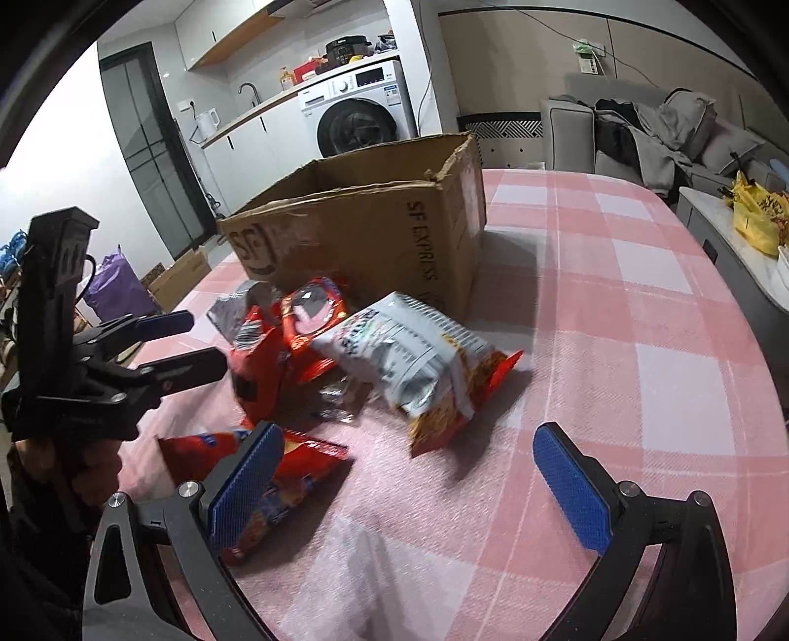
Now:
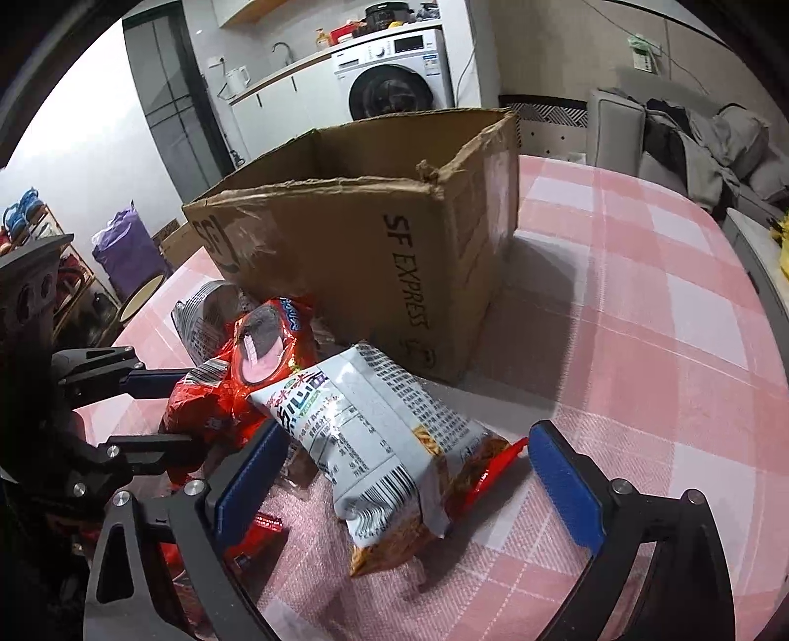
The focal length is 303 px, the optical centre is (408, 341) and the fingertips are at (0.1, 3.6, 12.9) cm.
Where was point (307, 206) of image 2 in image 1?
[352, 204]
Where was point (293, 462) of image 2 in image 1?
[345, 393]
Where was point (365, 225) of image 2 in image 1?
[393, 211]
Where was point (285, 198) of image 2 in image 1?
[334, 200]
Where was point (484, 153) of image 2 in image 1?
[458, 165]
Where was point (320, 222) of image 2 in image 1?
[361, 214]
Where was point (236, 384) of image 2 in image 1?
[293, 340]
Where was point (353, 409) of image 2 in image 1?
[400, 325]
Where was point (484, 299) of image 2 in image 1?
[470, 270]
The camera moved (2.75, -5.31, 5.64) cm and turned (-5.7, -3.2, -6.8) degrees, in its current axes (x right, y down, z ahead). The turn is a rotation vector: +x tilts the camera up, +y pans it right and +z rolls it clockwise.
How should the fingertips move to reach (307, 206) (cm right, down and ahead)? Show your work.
Match in image 1: (352, 204)
Lens distortion: noticeable, but triangulation still works here
Corrected for the turn = (352, 204) rotated by (5.7, 3.2, 6.8) degrees = (386, 162)
Shift in x = 386 - 307 = 79 px
Pixels from centre = 386 - 408 = -22 px
Depth = (focal length · move right - pixels from centre · move ahead) / shift = (303 · 2.75 - (-22) · 5.64) / 79 = (833.25 - (-124.08)) / 79 = 957.33 / 79 = 12.1 cm
Right of the camera ≈ -4.5 cm
Down from the camera ≈ -6.0 cm
Offset = (right, down, depth) - fingertips = (-4.5, -6.0, 12.1) - (0.1, 3.6, 12.9) = (-4.6, -9.6, -0.8) cm
Would closing now pinch that exact spot? no
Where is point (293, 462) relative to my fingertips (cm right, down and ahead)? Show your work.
Match in image 1: (345, 393)
Lens distortion: too large to triangulate
Estimated depth ≈ 14.2 cm
Right of the camera ≈ -6.1 cm
Down from the camera ≈ 6.4 cm
Offset = (right, down, depth) - fingertips = (-6.1, 6.4, 14.2) - (0.1, 3.6, 12.9) = (-6.2, 2.8, 1.3) cm
Would closing now pinch that exact spot? no
